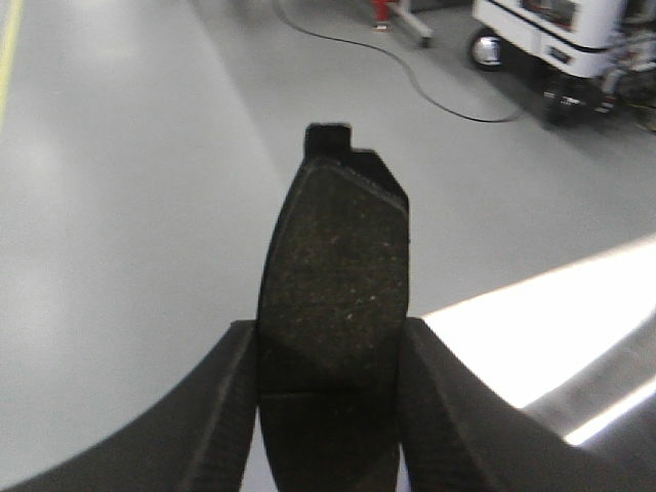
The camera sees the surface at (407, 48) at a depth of 262 centimetres.
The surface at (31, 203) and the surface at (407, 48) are 188 centimetres apart.
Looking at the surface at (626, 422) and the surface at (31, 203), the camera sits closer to the surface at (626, 422).
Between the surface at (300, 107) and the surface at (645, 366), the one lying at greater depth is the surface at (300, 107).
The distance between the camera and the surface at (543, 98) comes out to 221 centimetres.
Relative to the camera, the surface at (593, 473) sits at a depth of 6 centimetres.
